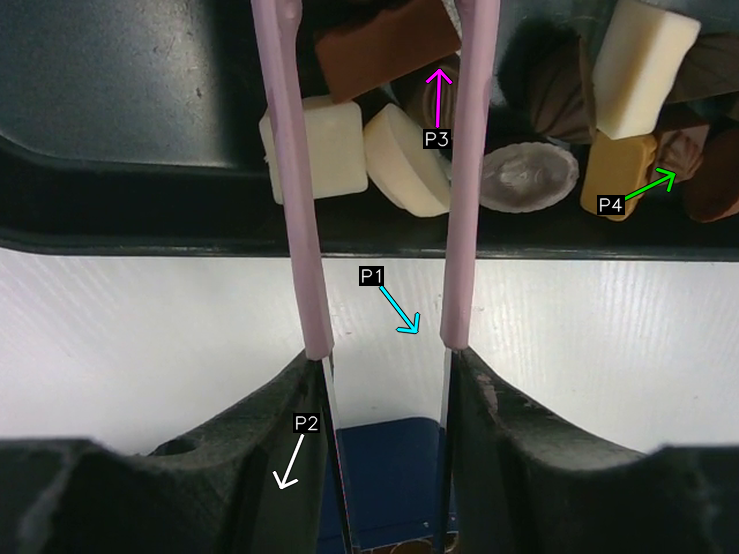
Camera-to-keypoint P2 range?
Roughly 75 millimeters from the viewpoint.

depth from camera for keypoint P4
Around 165 millimeters.

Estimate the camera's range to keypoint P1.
Depth: 219 millimeters.

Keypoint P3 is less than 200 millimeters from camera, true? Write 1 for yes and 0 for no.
1

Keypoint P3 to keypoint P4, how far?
Estimated: 93 millimeters.

